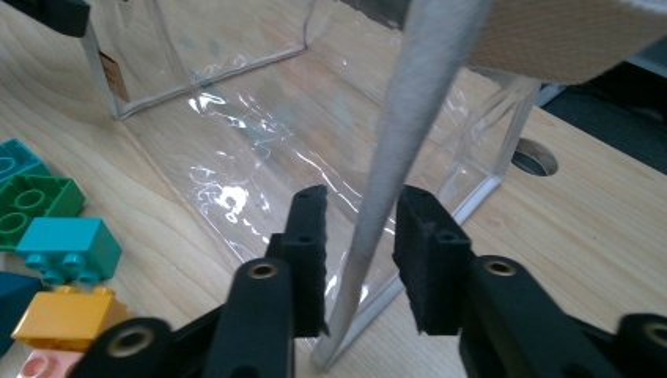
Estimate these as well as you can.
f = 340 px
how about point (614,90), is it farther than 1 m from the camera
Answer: Yep.
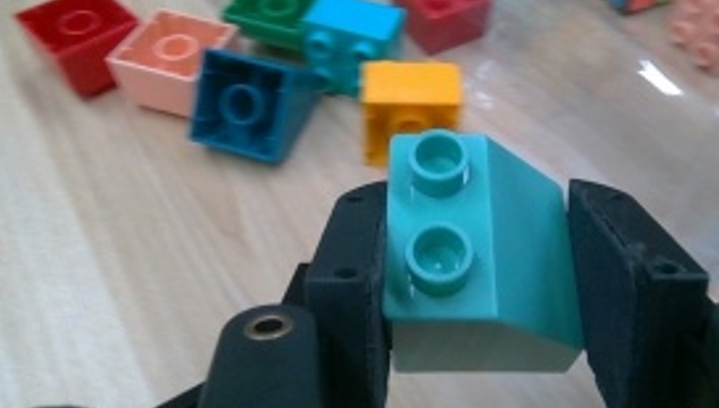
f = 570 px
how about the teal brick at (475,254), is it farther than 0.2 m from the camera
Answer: Nope.
